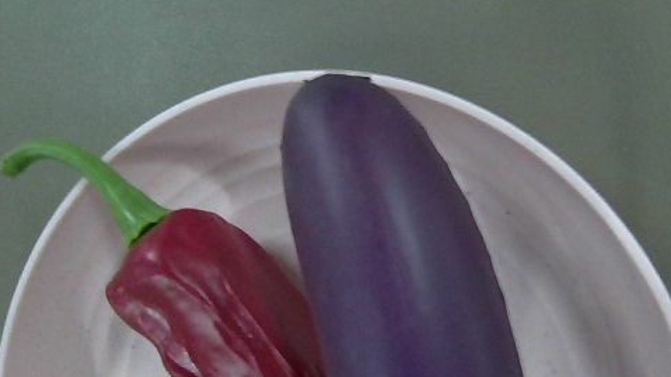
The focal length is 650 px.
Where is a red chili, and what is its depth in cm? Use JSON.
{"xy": [227, 323], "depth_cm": 16.1}
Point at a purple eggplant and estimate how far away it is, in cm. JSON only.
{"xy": [423, 372], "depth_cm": 11.3}
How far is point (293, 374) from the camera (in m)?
0.16
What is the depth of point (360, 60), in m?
0.20
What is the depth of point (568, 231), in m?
0.16
